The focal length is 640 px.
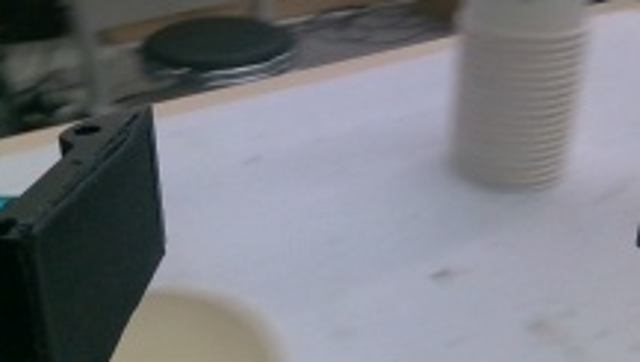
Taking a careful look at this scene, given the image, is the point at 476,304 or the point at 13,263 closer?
the point at 13,263

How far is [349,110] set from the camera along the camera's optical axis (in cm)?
47.4

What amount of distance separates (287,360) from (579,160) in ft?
0.781

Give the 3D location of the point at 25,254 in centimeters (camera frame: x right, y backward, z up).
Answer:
(-3.0, -6.7, -0.7)

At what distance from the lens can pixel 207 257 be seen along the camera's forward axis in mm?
324

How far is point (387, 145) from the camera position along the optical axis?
0.423m

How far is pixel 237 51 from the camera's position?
1.212 m

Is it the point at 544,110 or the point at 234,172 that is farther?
the point at 234,172

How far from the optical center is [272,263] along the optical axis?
0.319 meters

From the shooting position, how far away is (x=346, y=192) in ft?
1.227

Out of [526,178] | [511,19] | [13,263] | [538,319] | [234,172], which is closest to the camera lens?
[13,263]

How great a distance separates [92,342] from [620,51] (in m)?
0.596

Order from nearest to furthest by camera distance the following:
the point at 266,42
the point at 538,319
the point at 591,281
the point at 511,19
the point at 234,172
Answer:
the point at 538,319 → the point at 591,281 → the point at 511,19 → the point at 234,172 → the point at 266,42

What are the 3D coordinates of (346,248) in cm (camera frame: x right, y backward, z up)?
(1.4, -32.8, -3.4)

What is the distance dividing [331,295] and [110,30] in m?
1.902

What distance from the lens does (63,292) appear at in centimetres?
7.4

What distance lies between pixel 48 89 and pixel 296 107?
174.0cm

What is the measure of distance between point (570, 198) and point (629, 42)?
31.5 centimetres

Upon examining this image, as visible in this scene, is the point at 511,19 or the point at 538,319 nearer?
the point at 538,319

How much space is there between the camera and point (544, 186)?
37.1 cm

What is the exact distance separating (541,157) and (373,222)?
104 mm

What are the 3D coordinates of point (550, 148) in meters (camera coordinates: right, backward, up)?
(0.131, -0.360, 0.019)

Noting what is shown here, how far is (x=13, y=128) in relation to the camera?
1.611 m
